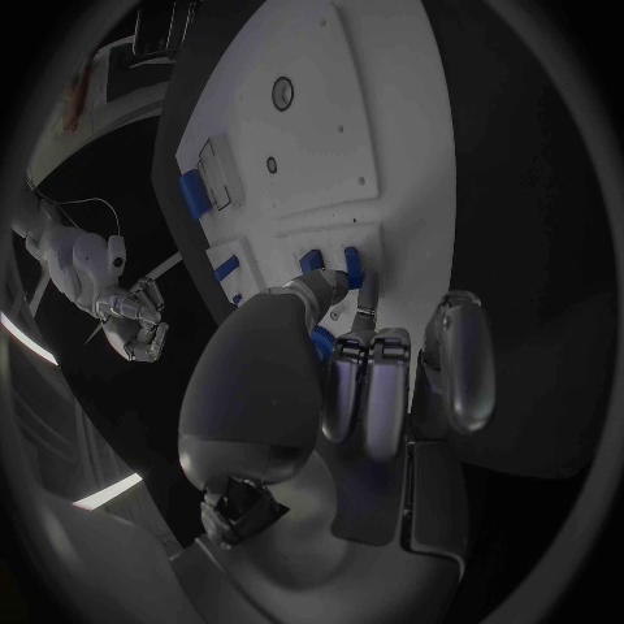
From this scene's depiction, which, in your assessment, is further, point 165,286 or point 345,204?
point 165,286

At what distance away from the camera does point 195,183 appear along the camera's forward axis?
0.199 meters

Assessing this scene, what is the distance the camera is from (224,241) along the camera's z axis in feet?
0.870

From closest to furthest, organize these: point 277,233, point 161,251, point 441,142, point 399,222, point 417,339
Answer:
1. point 441,142
2. point 399,222
3. point 417,339
4. point 277,233
5. point 161,251

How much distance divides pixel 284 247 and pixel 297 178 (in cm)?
6.4

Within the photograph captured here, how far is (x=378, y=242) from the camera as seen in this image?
4.61 inches

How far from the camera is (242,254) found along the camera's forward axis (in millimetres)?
227

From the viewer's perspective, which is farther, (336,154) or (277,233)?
(277,233)

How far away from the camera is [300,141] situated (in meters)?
0.106

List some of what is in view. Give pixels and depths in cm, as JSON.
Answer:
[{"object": "small blue plastic peg", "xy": [352, 267], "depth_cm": 13.0}]

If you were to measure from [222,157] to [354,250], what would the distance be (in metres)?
0.167

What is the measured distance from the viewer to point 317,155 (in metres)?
0.106

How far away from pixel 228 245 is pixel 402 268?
23.5 cm

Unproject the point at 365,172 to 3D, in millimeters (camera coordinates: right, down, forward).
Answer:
(34, -72, 96)

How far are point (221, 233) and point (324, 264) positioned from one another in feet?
0.672

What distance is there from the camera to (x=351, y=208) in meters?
0.124

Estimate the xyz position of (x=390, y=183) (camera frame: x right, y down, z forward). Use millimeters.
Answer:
(51, -69, 98)

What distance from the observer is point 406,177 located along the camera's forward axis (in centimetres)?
9.0
